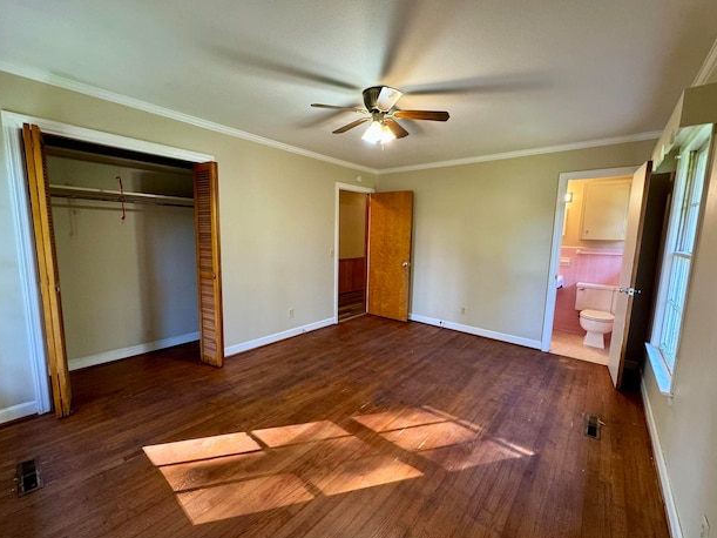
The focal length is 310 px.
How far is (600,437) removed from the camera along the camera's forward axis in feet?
7.11

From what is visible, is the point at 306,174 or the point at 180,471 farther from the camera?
the point at 306,174

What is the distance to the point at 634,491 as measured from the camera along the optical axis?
171 centimetres

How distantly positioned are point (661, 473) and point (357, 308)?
440 cm

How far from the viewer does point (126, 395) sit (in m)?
2.64

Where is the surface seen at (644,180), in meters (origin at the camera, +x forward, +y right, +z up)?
(2.59, 2.39, 0.74)

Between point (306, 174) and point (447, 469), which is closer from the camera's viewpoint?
point (447, 469)

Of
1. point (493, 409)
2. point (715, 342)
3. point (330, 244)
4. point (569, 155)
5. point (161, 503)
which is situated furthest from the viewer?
point (330, 244)

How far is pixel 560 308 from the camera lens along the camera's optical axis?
4.62 m

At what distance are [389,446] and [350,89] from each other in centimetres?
251

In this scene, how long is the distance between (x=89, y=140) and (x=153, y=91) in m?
0.62

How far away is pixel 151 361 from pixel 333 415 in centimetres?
223

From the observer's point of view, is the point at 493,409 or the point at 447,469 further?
the point at 493,409

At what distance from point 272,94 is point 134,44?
0.86 metres

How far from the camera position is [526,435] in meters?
2.19

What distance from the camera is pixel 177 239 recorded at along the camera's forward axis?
12.5 feet

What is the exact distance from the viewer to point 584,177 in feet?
11.2

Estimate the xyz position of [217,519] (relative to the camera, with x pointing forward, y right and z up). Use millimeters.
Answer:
(1525, -690, -1232)

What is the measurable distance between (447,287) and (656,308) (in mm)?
2246

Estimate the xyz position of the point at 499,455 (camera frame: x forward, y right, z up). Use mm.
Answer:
(1991, 911, -1203)

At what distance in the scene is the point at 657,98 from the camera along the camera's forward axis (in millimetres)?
2247

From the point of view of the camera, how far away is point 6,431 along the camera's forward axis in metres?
2.14

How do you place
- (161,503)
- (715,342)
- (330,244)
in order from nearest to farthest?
(715,342) < (161,503) < (330,244)
